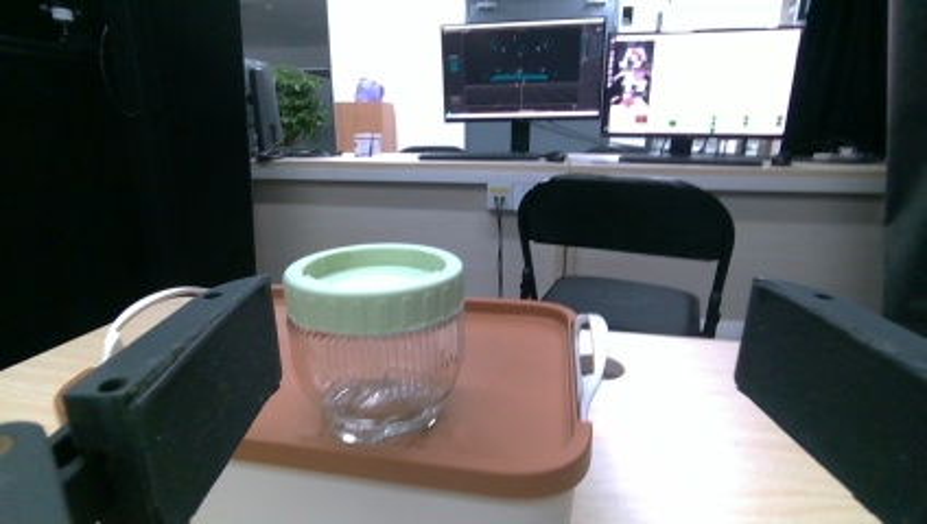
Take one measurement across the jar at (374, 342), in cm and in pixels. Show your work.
Physical size ≈ 6.8 cm
Opposite edges: (295, 347), (461, 337)
Apparent size = sqrt((461 - 295)^2 + (347 - 337)^2) = 166 px
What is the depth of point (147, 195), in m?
1.399
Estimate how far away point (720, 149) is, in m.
1.728
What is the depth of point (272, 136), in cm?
206.7
